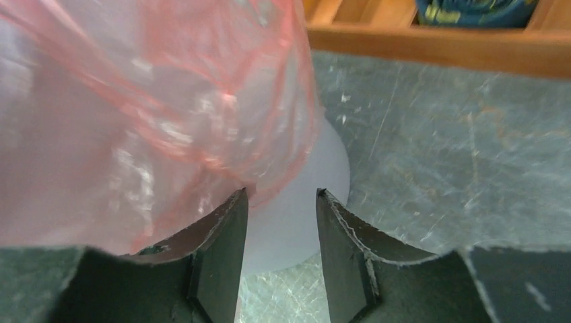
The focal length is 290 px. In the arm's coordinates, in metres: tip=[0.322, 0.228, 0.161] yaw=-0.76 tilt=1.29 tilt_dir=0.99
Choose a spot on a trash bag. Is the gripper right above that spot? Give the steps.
Trash bag: pixel (161, 114)
Spot straight below the gripper: (368, 228)
Offset right in the image ≈ -0.017 m
Offset up in the image ≈ 0.022 m
Image right, in the arm's axes = (cos(yaw), sin(yaw)) = (cos(-0.76), sin(-0.76)) = (0.725, -0.689)
Image up, in the arm's axes = (-sin(yaw), cos(yaw)) = (0.689, 0.725)
Move = offset right × image right + offset up × image up = -0.017 × (0.725, -0.689) + 0.022 × (0.689, 0.725) = (0.003, 0.028) m
New position = tip + move = (0.322, 0.228) + (0.003, 0.028) = (0.325, 0.256) m
Length of the move = √(0.003² + 0.028²) = 0.028 m
Lined up (within 0.02 m)? 0.028 ≥ 0.02, so no
